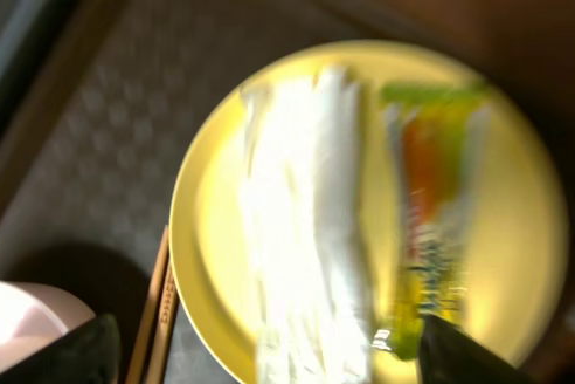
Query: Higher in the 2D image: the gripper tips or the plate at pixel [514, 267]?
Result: the plate at pixel [514, 267]
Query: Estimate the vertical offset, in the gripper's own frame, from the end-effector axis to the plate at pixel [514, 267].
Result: 3.0 centimeters down
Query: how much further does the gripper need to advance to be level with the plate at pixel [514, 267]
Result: 8.3 centimeters
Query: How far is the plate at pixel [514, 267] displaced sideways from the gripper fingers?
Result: 12.1 centimeters to the right
